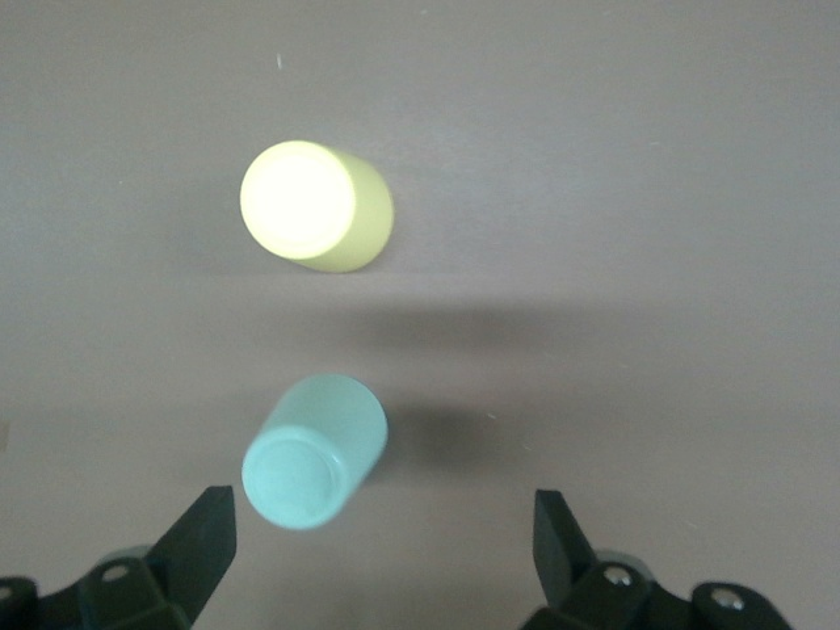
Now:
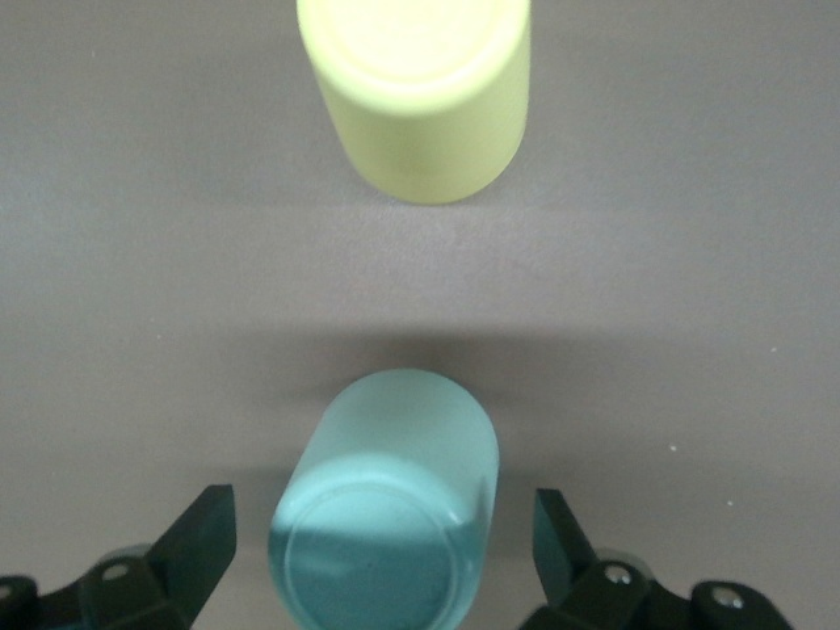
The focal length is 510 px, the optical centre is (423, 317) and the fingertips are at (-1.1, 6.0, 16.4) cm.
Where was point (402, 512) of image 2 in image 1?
[308, 454]
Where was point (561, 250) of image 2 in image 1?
[422, 297]
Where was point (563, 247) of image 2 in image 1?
[423, 295]
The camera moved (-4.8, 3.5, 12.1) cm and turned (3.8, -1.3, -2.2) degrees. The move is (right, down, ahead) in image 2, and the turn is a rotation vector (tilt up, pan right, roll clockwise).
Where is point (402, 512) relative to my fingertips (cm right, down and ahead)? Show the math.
Match in image 1: (308, 454)
Lens distortion: small
Without the rotation = (308, 454) rotated by (-3.8, 1.3, 2.2) degrees = (312, 486)
Disparity in x = 312 - 402 = -90 px
Pixels from centre = 312 - 423 = -111 px
Depth = (focal length × move right - pixels from centre × move ahead) / disparity = (510 × (-4.8) - (-111) × 12.1) / (-90) = (-2448 - (-1343.1)) / (-90) = -1104.9 / (-90) = 12.3 cm
Right of the camera = (x - centre x) × depth / focal length = (402 - 423) × 12.3 / 510 = -0.5 cm
Down from the camera = (y - centre y) × depth / focal length = (512 - 317) × 12.3 / 510 = 4.7 cm
Offset = (right, down, depth) - fingertips = (-0.5, 4.7, 12.3) - (-1.1, 6.0, 16.4) = (0.6, -1.3, -4.1) cm
Would closing now pinch that exact spot? maybe
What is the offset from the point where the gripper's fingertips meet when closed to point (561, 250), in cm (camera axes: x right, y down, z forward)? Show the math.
Match in image 1: (422, 297)
Lens distortion: small
Without the rotation = (422, 297) rotated by (-3.8, 1.3, 2.2) degrees = (434, 331)
Disparity in x = 434 - 561 = -127 px
Pixels from centre = 434 - 423 = 11 px
Depth = (focal length × move right - pixels from centre × move ahead) / disparity = (510 × (-4.8) - 11 × 12.1) / (-127) = (-2448 - 133.1) / (-127) = -2581.1 / (-127) = 20.3 cm
Right of the camera = (x - centre x) × depth / focal length = (561 - 423) × 20.3 / 510 = 5.5 cm
Down from the camera = (y - centre y) × depth / focal length = (250 - 317) × 20.3 / 510 = -2.7 cm
Offset = (right, down, depth) - fingertips = (5.5, -2.7, 20.3) - (-1.1, 6.0, 16.4) = (6.6, -8.7, 3.9) cm
Would closing now pinch that exact spot? no
